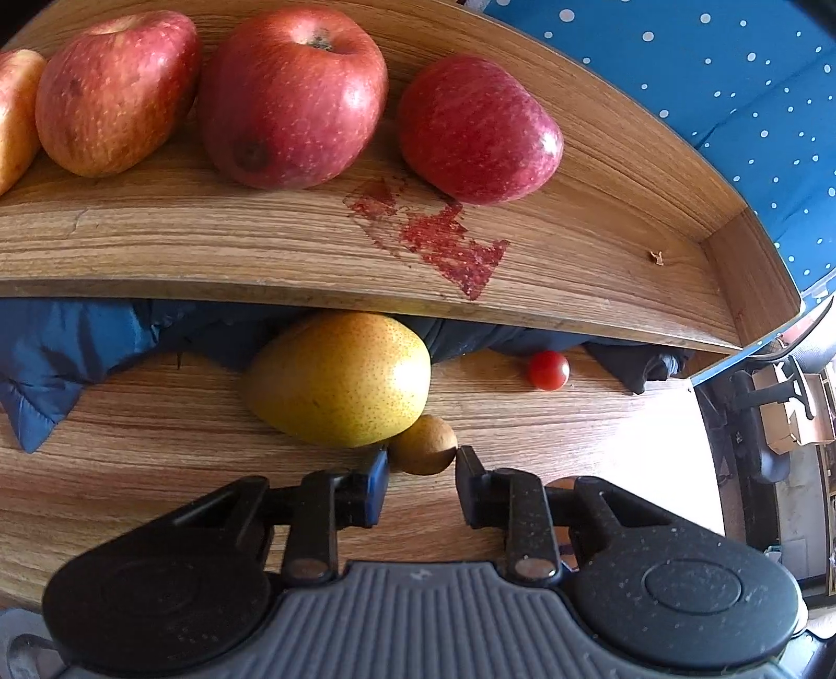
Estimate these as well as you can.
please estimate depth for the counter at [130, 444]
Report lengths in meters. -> 0.127m
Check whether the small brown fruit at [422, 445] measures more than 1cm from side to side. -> Yes
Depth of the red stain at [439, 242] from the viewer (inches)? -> 5.6in
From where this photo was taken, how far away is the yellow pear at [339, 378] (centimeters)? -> 13.1cm
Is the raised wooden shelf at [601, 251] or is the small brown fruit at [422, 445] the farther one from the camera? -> The raised wooden shelf
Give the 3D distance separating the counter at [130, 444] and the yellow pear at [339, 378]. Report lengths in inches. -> 3.9in
